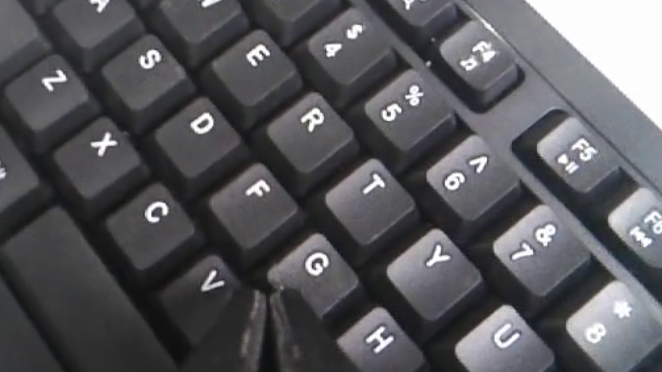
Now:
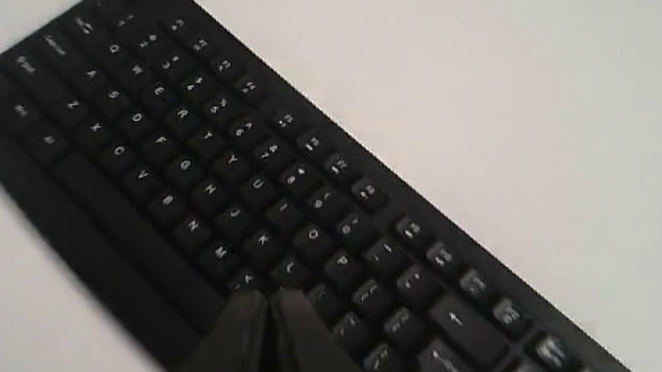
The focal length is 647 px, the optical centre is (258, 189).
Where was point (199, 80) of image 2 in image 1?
[357, 35]
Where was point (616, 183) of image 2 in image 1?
out of view
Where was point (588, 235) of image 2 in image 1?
out of view
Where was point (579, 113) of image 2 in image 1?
out of view
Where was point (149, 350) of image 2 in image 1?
out of view
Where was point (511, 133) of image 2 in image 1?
out of view
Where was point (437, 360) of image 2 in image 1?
out of view
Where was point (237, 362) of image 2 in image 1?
on the gripper
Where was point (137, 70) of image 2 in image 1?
[209, 0]
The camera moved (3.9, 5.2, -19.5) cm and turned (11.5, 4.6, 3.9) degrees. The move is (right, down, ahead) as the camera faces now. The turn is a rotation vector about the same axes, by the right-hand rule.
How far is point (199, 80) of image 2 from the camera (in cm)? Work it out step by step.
In image 1: (357, 35)
Lens distortion: small
With the camera's turn undone = (357, 35) rotated by (-11.5, -4.6, -3.9) degrees = (296, 164)
Shift in x = 296 − 199 = 97 px
Pixels from centre = 296 − 258 = 38 px
Depth = (focal length × move right − pixels from centre × move ahead) ÷ shift = (647 × 3.9 − 38 × (-19.5)) ÷ 97 = (2523.3 − (-741)) ÷ 97 = 3264.3 ÷ 97 = 33.7 cm
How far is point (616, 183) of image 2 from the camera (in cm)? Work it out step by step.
In image 1: out of view, so can't triangulate
Depth ≈ 34.5 cm
